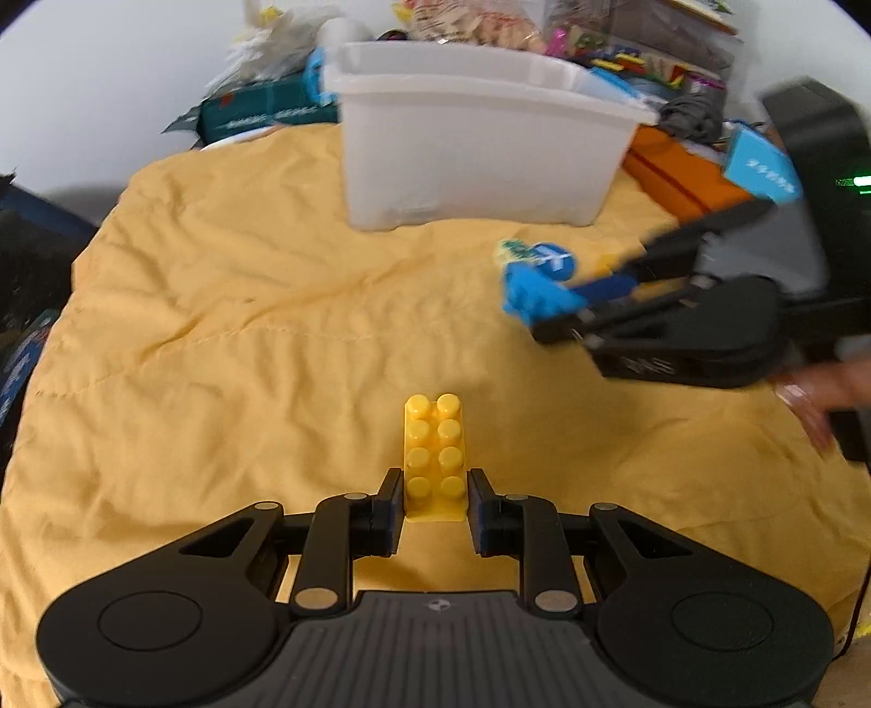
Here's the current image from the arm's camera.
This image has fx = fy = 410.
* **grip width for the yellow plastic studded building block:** 2.2 centimetres
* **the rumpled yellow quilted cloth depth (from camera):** 21.8 centimetres
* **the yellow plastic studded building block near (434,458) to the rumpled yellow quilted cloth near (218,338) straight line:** 15.7 centimetres
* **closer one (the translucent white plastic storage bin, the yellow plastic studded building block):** the yellow plastic studded building block
